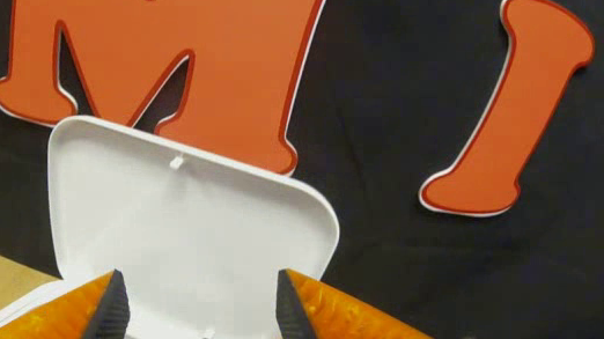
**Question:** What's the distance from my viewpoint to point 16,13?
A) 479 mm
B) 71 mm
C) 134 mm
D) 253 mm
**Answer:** D

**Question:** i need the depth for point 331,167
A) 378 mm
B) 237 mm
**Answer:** A

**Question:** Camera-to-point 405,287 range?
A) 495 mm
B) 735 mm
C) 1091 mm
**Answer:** A

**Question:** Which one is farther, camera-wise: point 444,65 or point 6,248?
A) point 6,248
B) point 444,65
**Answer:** A

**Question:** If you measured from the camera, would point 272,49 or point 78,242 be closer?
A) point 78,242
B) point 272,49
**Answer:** A

